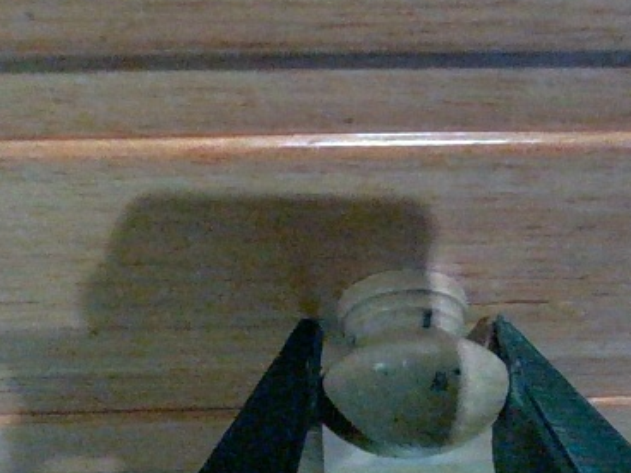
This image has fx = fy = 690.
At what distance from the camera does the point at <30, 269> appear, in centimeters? 8.7 centimetres
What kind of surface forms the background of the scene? The background is a light brown wooden surface with visible grain and horizontal grooves.
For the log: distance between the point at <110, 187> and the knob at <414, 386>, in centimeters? 4.2 centimetres
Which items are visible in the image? A round knob, dark gripper fingers, and a wooden surface.
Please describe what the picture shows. The picture shows two dark gripper fingers positioned on either side of a pale, rounded knob attached to a wooden surface, on which a shadow is cast.
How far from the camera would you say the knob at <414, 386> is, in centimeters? 8.2 centimetres
